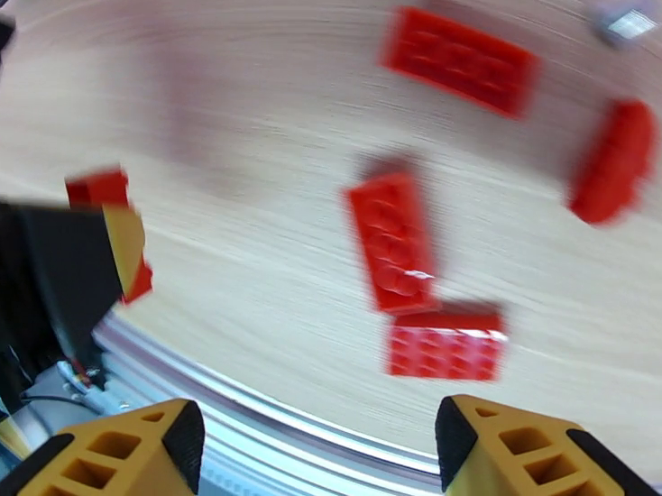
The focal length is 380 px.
Input: Does the square brick seen at x=444, y=343 need to be pushed right or left to be horizontally centred in the photo?
a) right
b) left
Output: b
Input: From the gripper, is the long brick seen at x=392, y=240 toward the right or left edge of the image?
a) left
b) right
Output: b
Input: In the image, should the long brick seen at x=392, y=240 move up or down to reach the square brick seen at x=444, y=343?
a) down
b) up
Output: a
